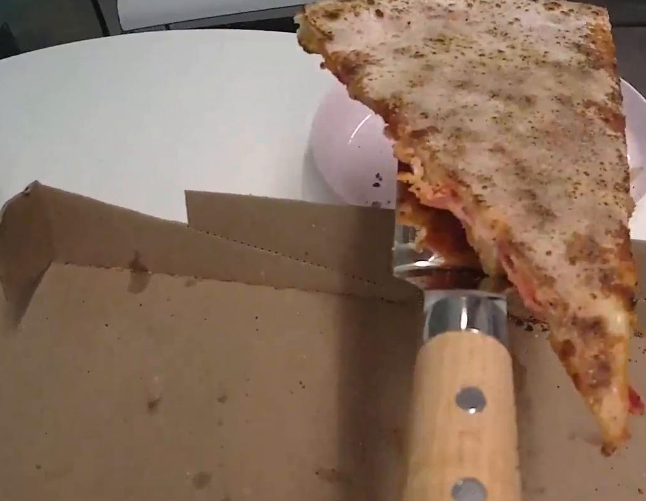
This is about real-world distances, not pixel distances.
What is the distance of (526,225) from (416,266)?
3.6cm

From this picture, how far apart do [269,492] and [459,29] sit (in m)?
0.20

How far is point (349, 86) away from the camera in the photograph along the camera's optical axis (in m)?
0.25

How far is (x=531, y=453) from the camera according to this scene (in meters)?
0.20

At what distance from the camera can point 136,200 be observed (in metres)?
0.36

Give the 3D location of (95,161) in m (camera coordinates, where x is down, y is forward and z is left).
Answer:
(-0.054, 0.396, 0.135)

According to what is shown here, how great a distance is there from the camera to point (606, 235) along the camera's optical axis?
17.1 centimetres

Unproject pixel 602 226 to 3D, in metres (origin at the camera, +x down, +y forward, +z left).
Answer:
(-0.010, 0.173, -0.081)

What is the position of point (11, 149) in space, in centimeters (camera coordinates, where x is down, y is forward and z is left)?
(-6.7, 42.1, 19.8)

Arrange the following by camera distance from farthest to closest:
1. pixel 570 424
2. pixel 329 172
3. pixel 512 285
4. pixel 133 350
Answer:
pixel 329 172 > pixel 133 350 > pixel 570 424 > pixel 512 285

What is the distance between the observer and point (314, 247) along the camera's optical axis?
27.9cm

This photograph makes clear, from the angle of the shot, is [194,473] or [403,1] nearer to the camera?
[194,473]

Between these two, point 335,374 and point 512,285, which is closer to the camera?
point 512,285

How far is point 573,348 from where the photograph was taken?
147 mm

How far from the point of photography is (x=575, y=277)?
0.16 meters

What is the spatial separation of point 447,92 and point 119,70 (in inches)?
12.21

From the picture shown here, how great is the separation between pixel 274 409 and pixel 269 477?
30 millimetres

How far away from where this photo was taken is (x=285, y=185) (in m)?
0.36

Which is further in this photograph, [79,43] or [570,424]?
[79,43]

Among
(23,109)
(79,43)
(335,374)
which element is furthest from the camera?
(79,43)

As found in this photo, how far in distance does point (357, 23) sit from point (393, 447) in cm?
17.4

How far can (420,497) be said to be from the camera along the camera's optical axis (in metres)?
0.11

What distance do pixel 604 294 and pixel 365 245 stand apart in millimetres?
129
